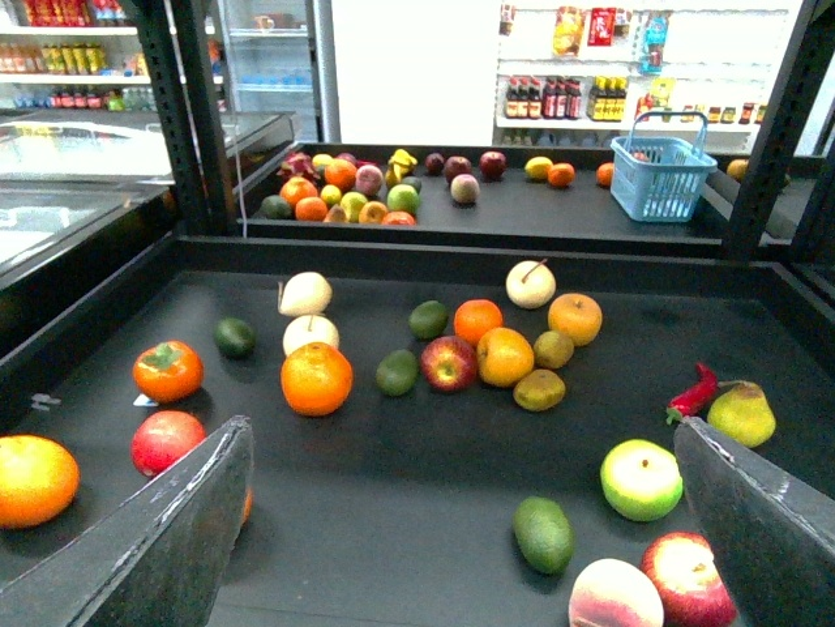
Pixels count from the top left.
On a mirror-reversed display of this view, which side of the orange fruit at x=39, y=470 would the lemon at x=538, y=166 show up on, right or left?
Left.
Measured horizontally, which side edge of the photo is a longer distance from the orange fruit at x=39, y=470: right or left?
Right.
After rotating the image 180 degrees, would the lemon be shown lower than the deeper orange-yellow fruit at x=502, y=352?
Yes.
